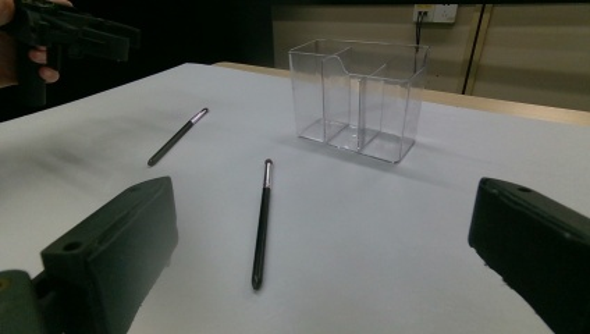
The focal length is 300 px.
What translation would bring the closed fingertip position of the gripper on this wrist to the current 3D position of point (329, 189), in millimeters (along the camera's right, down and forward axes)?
(23, 15, 165)

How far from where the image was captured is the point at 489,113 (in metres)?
0.378

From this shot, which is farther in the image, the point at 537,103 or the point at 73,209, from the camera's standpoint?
the point at 537,103

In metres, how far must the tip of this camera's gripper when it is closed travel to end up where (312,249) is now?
0.123

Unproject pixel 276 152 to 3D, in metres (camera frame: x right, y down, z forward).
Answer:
(-0.021, -0.016, 0.342)

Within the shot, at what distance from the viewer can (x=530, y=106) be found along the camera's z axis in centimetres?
43.4

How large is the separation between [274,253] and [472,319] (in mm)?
128

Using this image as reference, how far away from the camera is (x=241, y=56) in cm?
140.7

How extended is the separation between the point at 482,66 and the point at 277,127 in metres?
1.307

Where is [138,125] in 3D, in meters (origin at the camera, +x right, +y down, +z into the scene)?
(-0.225, -0.058, 0.434)

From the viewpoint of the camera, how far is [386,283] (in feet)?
0.637

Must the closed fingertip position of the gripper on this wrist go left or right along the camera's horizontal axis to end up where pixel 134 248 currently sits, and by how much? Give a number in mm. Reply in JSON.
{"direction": "left", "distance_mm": 45}

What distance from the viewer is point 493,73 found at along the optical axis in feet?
4.267

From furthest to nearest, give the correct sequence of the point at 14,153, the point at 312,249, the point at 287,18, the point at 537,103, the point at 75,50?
1. the point at 287,18
2. the point at 537,103
3. the point at 14,153
4. the point at 75,50
5. the point at 312,249

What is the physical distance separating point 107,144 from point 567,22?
149.9 cm

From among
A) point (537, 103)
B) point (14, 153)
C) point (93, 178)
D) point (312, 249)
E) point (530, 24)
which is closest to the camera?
point (312, 249)

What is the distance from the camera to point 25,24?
282 millimetres

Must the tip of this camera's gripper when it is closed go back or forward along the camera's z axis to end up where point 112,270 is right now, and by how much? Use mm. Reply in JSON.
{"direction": "back", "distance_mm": 52}

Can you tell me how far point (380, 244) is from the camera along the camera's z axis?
22.1cm

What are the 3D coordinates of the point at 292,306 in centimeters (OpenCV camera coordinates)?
(-0.1, 8.7, 18.6)

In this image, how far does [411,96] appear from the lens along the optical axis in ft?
0.886

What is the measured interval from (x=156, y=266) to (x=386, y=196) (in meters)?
0.219

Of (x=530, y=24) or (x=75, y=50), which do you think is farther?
(x=530, y=24)

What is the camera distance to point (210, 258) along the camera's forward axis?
0.731 ft

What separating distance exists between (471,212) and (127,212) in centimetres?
24.9

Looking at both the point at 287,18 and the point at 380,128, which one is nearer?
the point at 380,128

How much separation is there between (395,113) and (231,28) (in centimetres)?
125.1
